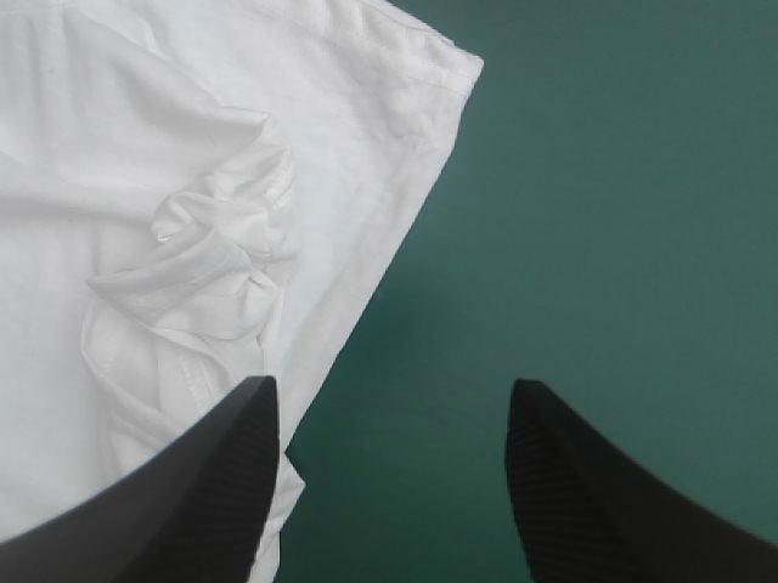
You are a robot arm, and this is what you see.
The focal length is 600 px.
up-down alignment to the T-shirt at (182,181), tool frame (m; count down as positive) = -0.02
